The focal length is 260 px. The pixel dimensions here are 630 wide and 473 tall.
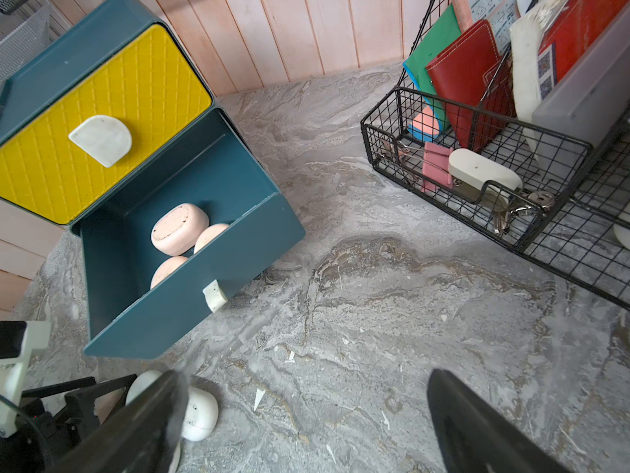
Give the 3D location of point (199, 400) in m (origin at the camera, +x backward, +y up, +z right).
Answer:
(-0.271, -0.157, -0.120)

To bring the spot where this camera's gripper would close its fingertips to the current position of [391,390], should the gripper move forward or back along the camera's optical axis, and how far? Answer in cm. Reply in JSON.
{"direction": "forward", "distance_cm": 14.4}

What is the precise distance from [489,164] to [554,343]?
0.495 ft

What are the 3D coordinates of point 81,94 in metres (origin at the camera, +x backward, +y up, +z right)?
(-0.197, 0.102, -0.180)

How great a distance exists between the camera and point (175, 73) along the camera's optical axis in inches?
8.70

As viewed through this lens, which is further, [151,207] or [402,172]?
[151,207]

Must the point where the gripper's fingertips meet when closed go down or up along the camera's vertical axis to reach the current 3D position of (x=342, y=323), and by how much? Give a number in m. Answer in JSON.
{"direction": "down", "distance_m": 0.036}

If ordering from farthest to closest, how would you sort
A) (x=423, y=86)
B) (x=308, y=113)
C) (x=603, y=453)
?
1. (x=308, y=113)
2. (x=423, y=86)
3. (x=603, y=453)

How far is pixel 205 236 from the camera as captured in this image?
25.6 cm

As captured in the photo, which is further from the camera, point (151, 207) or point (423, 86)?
point (151, 207)

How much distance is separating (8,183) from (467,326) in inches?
15.75

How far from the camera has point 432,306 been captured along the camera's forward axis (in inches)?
10.22

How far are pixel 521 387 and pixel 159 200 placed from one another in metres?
0.41

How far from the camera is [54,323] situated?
43.9cm

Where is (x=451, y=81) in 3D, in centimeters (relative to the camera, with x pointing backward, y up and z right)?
(-27.4, 14.9, 14.1)

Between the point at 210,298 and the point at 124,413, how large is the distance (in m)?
0.14

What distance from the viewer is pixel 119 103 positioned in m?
0.21

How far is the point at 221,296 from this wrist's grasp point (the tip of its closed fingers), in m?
0.14

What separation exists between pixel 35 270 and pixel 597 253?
0.90m

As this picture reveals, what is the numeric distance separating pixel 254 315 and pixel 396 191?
0.23 metres

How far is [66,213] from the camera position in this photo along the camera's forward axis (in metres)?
0.24

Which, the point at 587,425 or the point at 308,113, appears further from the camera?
the point at 308,113

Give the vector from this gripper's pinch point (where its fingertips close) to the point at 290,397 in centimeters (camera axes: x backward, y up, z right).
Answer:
(-16.9, -10.1, -2.4)

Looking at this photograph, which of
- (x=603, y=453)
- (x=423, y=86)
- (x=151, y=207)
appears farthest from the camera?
(x=151, y=207)

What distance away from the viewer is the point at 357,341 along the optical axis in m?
0.27

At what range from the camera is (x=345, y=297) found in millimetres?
291

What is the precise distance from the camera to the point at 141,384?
0.30 meters
